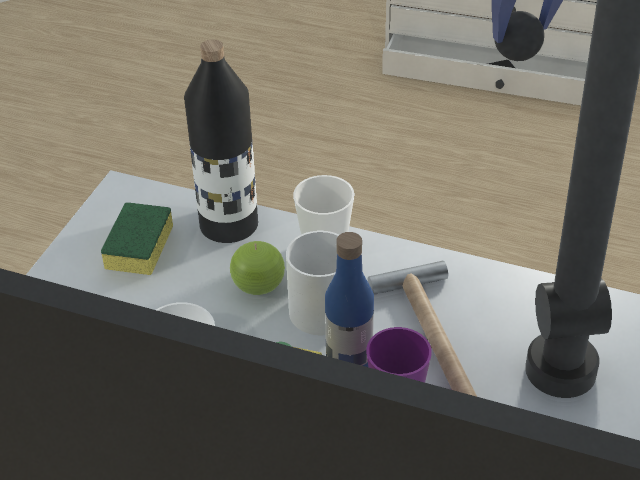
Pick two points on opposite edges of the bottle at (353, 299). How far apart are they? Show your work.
Actual span ≈ 5.8 cm
Edge pixels: (325, 299), (373, 299)
Apparent span = 373 - 325 = 48 px
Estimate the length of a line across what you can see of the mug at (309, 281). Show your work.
Actual span ≈ 13.6 cm
Edge pixels: (306, 332), (313, 231)
Apparent span = √((313 - 306)² + (332 - 231)²) = 101 px
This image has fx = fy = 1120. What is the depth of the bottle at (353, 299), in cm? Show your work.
Depth = focal length · actual span / apparent span = 1120 · 5.8 / 48 = 135.3 cm
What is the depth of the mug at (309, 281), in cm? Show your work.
Depth = focal length · actual span / apparent span = 1120 · 13.6 / 101 = 150.8 cm
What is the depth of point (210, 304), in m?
1.548
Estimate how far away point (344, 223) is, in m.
1.557
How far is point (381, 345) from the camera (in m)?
1.363
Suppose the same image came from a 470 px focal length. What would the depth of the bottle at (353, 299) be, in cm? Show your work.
Depth = focal length · actual span / apparent span = 470 · 5.8 / 48 = 56.8 cm
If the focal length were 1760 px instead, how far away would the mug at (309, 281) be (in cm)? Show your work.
Depth = focal length · actual span / apparent span = 1760 · 13.6 / 101 = 237.0 cm
